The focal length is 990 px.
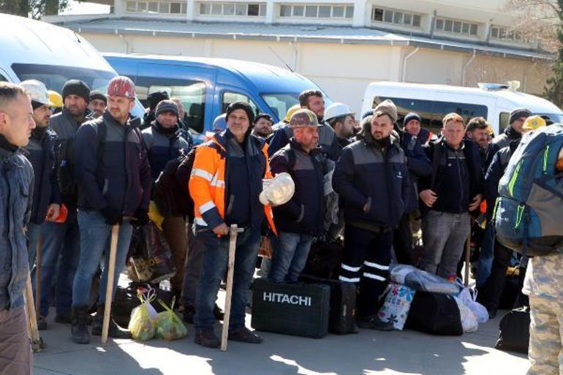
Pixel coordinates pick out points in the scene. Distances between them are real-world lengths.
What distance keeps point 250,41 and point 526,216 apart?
27.3 meters

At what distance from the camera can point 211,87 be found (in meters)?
15.6

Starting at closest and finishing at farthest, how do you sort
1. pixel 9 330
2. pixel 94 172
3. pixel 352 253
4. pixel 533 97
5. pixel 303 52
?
pixel 9 330
pixel 94 172
pixel 352 253
pixel 533 97
pixel 303 52

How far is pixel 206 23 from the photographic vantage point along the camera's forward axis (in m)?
36.7

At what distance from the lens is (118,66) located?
16703 millimetres

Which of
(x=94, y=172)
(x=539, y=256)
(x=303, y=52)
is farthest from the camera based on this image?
(x=303, y=52)

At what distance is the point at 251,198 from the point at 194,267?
1.35 m

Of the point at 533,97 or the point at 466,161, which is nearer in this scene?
the point at 466,161

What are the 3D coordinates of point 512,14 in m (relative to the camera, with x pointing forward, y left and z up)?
(36.88, -8.59, 6.46)

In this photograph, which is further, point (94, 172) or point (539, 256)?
point (94, 172)

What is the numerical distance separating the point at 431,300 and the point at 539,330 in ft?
10.8

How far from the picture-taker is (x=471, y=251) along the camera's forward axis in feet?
37.1

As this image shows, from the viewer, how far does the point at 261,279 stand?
29.0 feet

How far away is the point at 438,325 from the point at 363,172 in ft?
5.13

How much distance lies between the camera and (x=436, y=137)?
10555mm

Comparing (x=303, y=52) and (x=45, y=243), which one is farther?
(x=303, y=52)

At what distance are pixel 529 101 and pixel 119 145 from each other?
10.2 m

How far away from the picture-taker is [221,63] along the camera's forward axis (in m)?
15.8

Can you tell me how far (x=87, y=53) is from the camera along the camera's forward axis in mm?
11844

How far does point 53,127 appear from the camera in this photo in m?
8.72

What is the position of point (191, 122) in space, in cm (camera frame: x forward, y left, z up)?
(1570, 142, 103)

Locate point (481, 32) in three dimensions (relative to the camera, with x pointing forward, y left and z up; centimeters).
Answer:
(3762, -760, 589)

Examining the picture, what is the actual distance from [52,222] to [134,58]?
8452 millimetres
